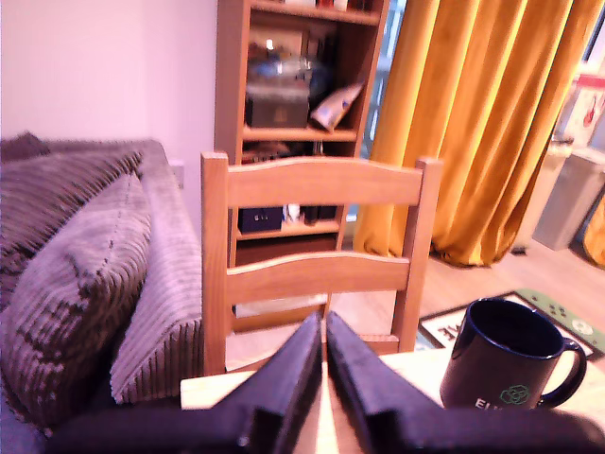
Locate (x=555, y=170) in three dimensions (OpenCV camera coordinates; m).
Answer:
(1.161, -0.279, 1.997)

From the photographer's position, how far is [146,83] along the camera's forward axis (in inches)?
48.92

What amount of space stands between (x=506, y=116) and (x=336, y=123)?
32.33 inches

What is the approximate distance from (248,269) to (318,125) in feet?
2.77

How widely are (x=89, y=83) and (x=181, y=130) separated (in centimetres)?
27.6

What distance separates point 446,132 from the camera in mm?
1698

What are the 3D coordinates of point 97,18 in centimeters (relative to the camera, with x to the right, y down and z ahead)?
(-54.6, -55.8, 112.6)

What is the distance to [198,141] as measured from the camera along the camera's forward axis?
1364 mm

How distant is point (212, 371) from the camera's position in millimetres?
549

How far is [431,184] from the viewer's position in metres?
0.59

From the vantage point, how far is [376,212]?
1.86 metres

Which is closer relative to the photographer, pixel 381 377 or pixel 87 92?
pixel 381 377

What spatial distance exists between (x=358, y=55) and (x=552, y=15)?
2.666 ft

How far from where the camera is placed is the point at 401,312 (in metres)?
0.65

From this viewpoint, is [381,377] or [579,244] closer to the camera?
[381,377]

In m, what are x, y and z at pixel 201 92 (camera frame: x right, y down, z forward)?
(-0.314, -0.419, 1.295)

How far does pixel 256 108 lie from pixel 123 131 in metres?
0.42

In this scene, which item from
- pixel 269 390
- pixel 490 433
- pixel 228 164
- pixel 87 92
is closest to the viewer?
pixel 490 433

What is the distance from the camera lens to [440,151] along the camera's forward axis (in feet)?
5.59

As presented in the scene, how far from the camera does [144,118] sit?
1.28 metres

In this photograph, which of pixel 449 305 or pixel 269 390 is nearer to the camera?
pixel 269 390

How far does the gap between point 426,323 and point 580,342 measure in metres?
0.58

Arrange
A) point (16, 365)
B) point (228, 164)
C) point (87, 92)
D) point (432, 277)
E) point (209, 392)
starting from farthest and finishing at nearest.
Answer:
point (432, 277) → point (87, 92) → point (16, 365) → point (228, 164) → point (209, 392)
